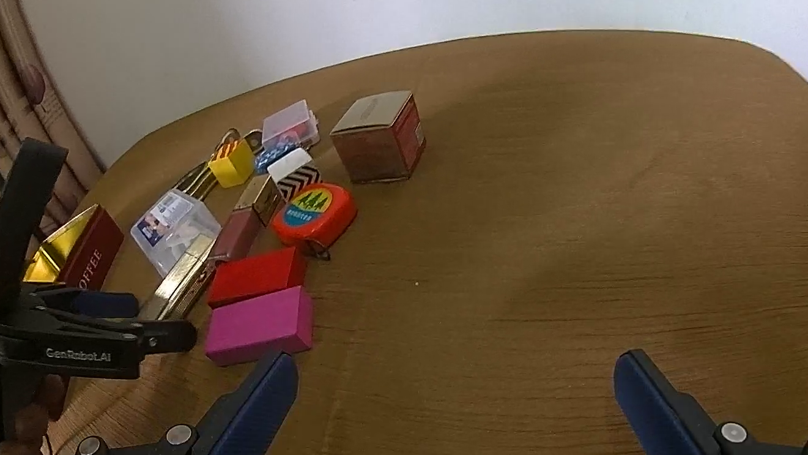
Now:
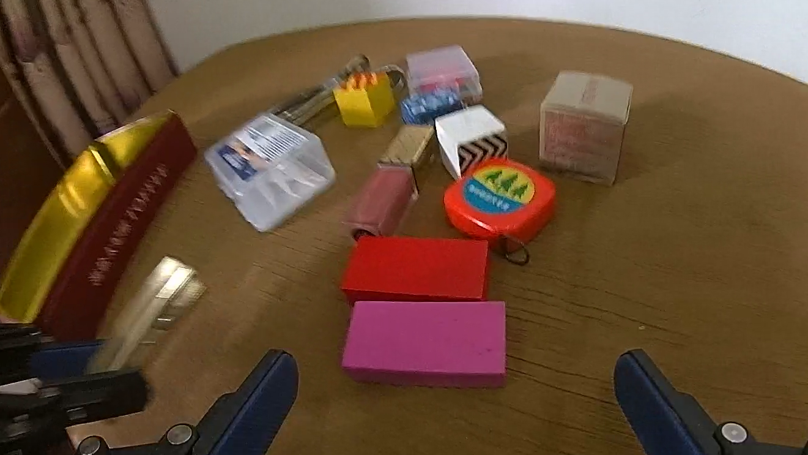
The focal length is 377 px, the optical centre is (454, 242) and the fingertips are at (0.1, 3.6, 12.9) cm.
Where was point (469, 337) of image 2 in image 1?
[277, 315]
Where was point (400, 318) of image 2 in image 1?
[240, 310]
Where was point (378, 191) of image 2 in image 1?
[229, 230]
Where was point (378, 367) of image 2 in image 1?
[225, 348]
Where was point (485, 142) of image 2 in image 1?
[298, 174]
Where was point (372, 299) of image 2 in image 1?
[223, 304]
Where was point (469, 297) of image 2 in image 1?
[279, 288]
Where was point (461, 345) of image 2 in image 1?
[271, 319]
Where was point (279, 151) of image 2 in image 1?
[176, 218]
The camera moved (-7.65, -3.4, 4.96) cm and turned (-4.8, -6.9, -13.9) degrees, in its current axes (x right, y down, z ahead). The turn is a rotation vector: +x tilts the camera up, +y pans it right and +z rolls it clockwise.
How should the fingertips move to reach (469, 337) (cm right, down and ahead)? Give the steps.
Same point in image 1: (277, 315)
Lens distortion: too large to triangulate
Depth by eye ≈ 13.4 cm
Right of the camera = (x - centre x) × depth / focal length = (469 - 454) × 13.4 / 377 = 0.5 cm
Down from the camera = (y - centre y) × depth / focal length = (337 - 242) × 13.4 / 377 = 3.4 cm
From the fingertips = (right, down, depth) - fingertips = (0.5, 3.4, 13.4) - (0.1, 3.6, 12.9) = (0.4, -0.2, 0.5) cm
Between the fingers? maybe
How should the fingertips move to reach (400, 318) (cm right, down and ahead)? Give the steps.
Same point in image 1: (240, 310)
Lens distortion: too large to triangulate
Depth by eye ≈ 14.1 cm
Right of the camera = (x - centre x) × depth / focal length = (400 - 454) × 14.1 / 377 = -2.0 cm
Down from the camera = (y - centre y) × depth / focal length = (318 - 242) × 14.1 / 377 = 2.8 cm
From the fingertips = (right, down, depth) - fingertips = (-2.0, 2.8, 14.1) - (0.1, 3.6, 12.9) = (-2.1, -0.8, 1.2) cm
Between the fingers? maybe
